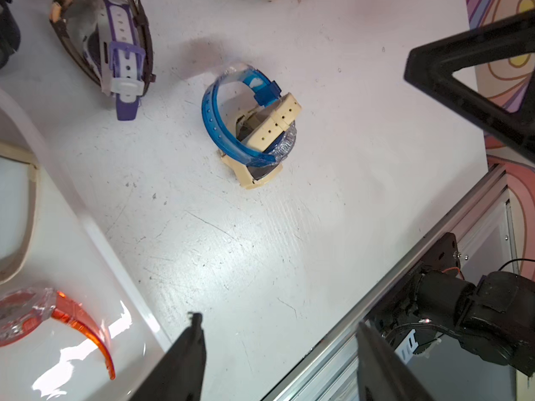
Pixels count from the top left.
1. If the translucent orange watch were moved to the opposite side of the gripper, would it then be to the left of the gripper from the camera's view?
No.
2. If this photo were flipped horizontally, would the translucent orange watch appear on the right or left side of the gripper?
Right.
